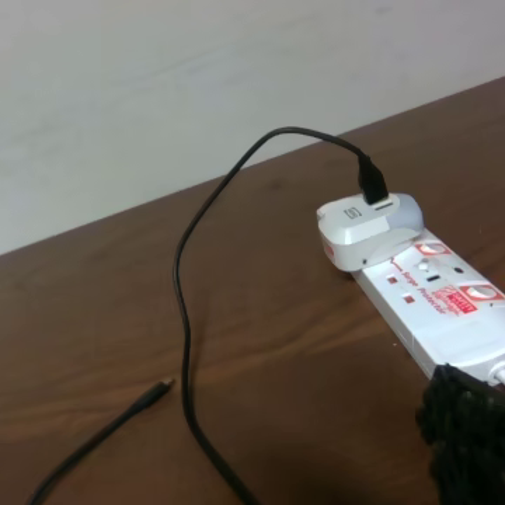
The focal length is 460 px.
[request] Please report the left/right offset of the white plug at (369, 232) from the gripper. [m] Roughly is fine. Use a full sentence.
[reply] The lateral move that lines the hand up with the white plug at (369, 232) is 0.13 metres right.
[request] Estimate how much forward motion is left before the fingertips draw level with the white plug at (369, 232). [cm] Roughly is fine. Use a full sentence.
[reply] Depth-wise, along the approach, the white plug at (369, 232) lies in front of the fingers by 23 centimetres.
